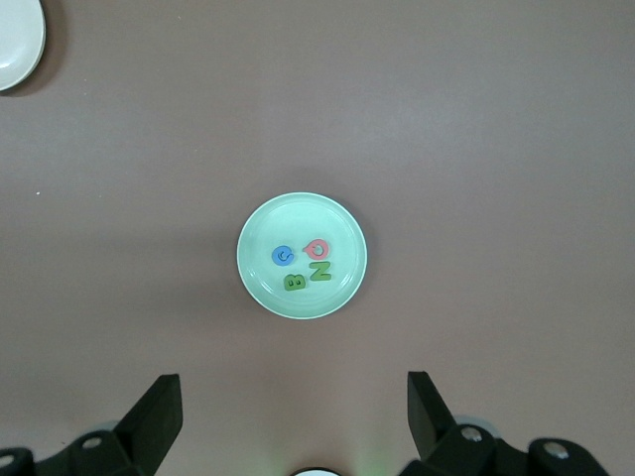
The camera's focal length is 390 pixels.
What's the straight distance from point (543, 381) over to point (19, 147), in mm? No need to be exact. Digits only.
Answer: 925
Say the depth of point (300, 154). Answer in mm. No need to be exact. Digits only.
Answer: 584
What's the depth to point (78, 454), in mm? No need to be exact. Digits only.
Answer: 99
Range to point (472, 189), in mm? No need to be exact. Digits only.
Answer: 584
